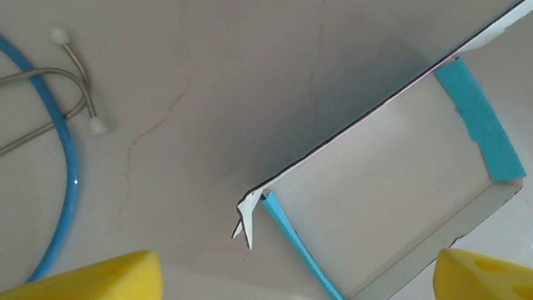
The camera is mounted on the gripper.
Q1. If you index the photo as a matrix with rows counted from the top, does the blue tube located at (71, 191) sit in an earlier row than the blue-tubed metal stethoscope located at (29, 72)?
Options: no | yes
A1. no

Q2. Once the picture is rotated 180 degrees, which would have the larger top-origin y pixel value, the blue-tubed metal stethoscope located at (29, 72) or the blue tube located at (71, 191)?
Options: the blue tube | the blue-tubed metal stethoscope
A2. the blue-tubed metal stethoscope

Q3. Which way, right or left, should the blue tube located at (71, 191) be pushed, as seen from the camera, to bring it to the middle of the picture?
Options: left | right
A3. right

